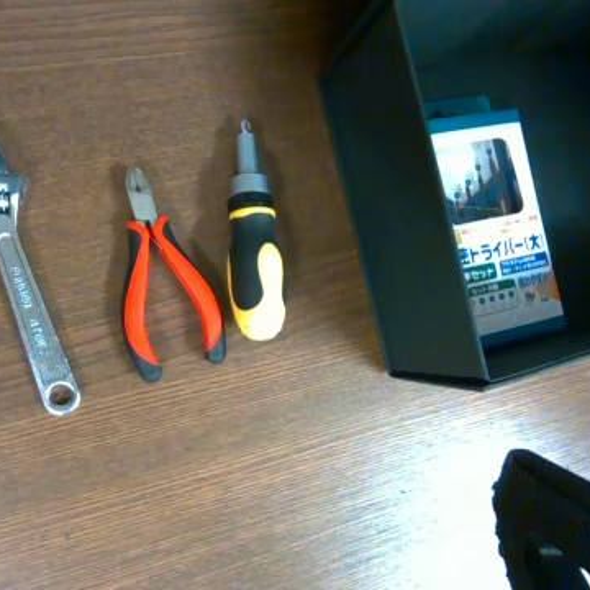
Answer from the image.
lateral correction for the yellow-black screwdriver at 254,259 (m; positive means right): +0.013
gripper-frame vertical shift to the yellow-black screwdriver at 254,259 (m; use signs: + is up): -0.029
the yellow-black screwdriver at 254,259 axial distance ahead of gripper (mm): 178
